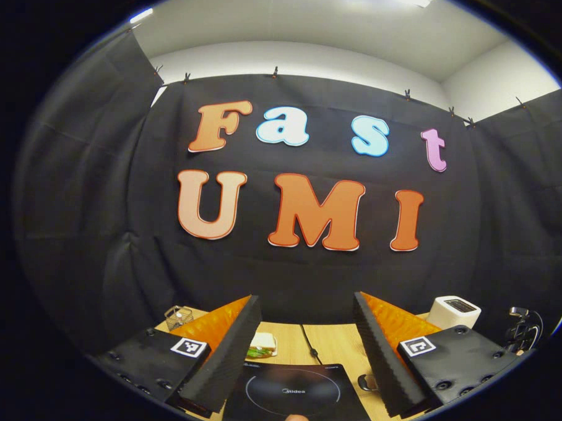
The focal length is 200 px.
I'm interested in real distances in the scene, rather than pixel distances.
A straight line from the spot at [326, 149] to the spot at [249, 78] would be 680 mm long.
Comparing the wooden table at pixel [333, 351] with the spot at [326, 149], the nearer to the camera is the wooden table at pixel [333, 351].
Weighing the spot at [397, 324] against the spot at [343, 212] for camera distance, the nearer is the spot at [397, 324].
